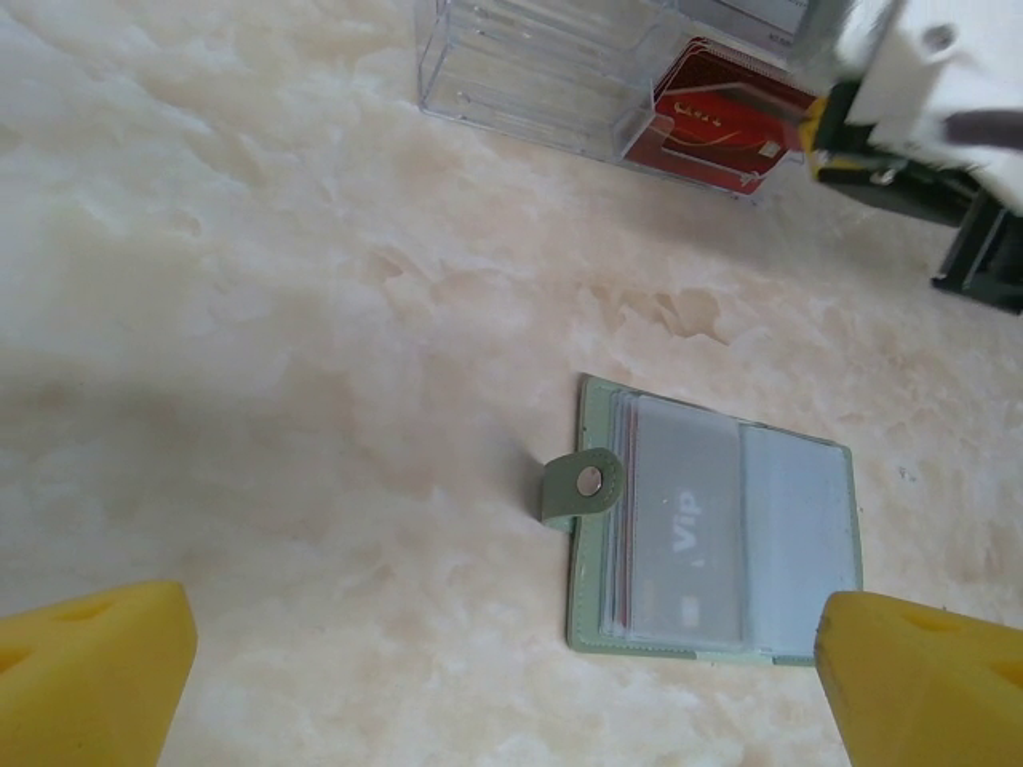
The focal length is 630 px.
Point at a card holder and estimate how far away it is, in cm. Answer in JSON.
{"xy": [795, 528], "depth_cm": 27.6}
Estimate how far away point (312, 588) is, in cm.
19.1
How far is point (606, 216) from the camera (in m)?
0.290
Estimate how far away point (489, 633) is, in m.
0.213
